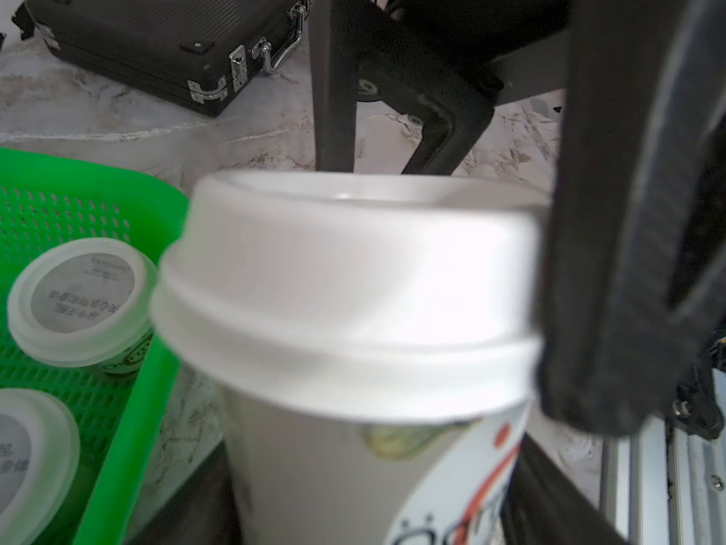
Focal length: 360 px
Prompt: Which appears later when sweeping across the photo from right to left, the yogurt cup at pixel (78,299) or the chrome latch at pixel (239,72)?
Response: The yogurt cup.

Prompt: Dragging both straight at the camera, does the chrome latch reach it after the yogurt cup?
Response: Yes.

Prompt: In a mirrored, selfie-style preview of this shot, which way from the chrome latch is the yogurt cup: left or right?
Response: Right.

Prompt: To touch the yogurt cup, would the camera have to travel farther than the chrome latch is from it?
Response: No.

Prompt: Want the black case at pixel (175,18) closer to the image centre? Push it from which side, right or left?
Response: Left.

